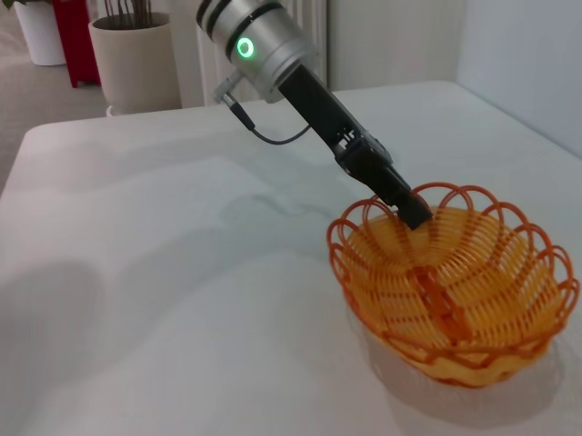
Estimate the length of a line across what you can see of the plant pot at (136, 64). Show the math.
True span: about 25.3 cm
Opposite edges: (99, 69), (173, 58)
Apparent span = sqrt((173 - 99)^2 + (69 - 58)^2) = 75 px
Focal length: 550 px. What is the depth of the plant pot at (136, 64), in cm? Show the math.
Depth = focal length * true span / apparent span = 550 * 25.3 / 75 = 185.5 cm
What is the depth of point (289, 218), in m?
0.492
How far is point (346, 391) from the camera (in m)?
0.325
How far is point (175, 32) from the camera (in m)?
1.714
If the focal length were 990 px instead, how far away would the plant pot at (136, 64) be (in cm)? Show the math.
Depth = focal length * true span / apparent span = 990 * 25.3 / 75 = 334.0 cm
